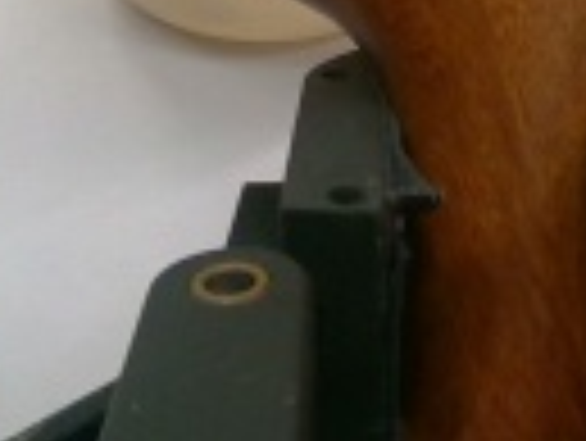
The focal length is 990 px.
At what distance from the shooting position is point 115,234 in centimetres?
23.0

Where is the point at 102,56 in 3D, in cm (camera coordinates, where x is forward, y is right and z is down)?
(27.3, -5.2, -4.5)

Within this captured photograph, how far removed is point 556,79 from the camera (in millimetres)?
76

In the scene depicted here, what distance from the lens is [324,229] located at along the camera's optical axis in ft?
0.220

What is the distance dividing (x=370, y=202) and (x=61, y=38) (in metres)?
0.227

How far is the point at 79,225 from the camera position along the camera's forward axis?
9.16 inches

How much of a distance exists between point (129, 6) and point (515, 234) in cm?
22.9

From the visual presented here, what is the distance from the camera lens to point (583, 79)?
7.7 cm

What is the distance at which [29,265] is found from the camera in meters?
0.225

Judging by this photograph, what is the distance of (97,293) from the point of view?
0.720ft

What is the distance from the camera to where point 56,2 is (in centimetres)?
28.9

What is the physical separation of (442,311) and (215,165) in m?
0.170

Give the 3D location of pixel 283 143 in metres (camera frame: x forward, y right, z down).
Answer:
(0.250, -0.002, -0.020)

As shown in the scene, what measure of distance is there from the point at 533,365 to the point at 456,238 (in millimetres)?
12

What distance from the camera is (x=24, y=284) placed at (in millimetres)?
222

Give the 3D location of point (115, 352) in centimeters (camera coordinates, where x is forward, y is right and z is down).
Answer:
(20.9, -3.5, 2.6)
